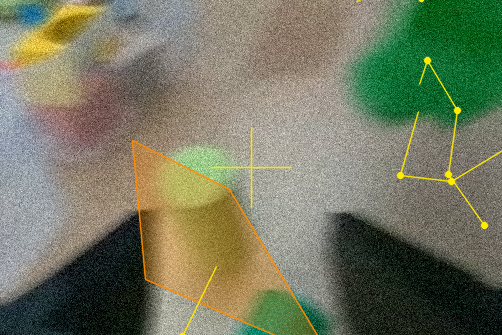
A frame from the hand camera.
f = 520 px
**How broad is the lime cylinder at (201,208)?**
2.6 centimetres

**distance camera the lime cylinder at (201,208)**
19.4 centimetres

